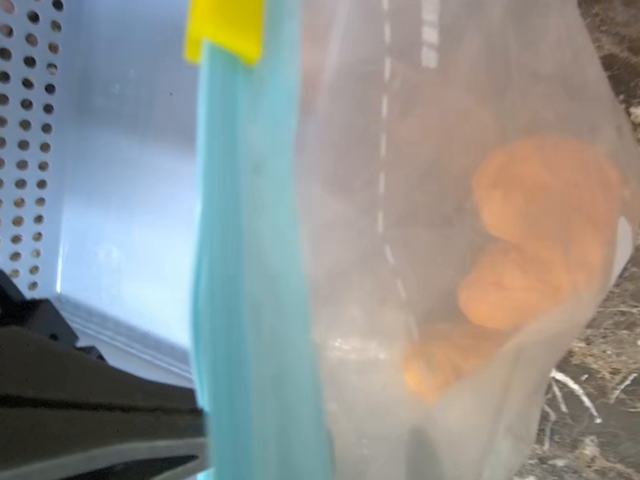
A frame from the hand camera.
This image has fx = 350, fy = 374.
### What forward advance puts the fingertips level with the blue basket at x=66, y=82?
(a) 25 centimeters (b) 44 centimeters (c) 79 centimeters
a

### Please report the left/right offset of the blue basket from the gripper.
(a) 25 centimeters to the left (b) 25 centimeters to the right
a

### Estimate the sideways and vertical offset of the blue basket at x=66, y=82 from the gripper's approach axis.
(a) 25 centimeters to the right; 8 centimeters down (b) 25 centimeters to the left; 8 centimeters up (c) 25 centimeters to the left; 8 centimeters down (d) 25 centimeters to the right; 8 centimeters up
b

